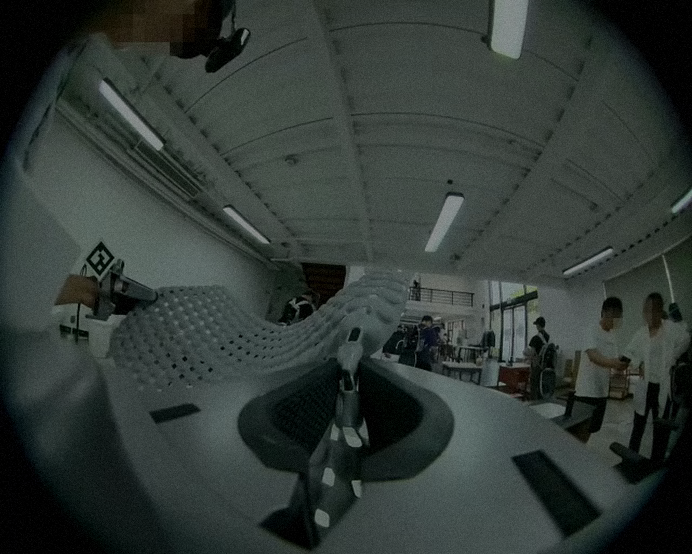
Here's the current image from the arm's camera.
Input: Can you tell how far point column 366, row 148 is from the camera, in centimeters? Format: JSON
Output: {"estimate_cm": 137}
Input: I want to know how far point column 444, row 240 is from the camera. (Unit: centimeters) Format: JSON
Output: {"estimate_cm": 250}
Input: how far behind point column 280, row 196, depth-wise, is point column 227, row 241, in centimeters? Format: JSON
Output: {"estimate_cm": 89}
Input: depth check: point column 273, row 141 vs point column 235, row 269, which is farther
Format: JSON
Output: {"estimate": "point column 235, row 269"}
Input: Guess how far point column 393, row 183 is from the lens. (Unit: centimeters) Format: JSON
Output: {"estimate_cm": 171}
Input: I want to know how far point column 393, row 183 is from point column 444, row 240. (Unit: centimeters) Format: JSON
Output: {"estimate_cm": 145}
